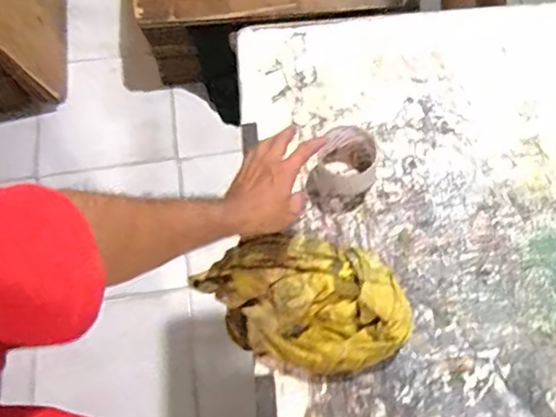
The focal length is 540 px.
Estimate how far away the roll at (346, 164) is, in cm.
76.2
